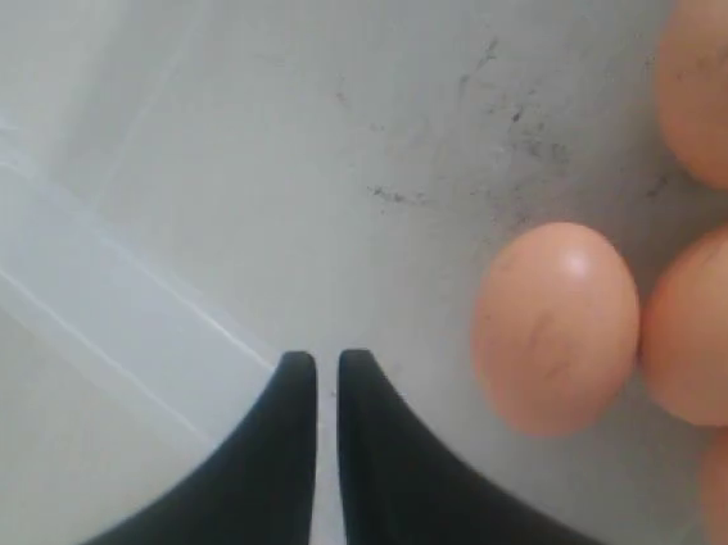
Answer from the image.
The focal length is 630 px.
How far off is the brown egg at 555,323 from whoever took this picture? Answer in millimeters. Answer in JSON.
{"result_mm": 155}
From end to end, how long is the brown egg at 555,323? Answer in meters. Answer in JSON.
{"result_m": 0.054}
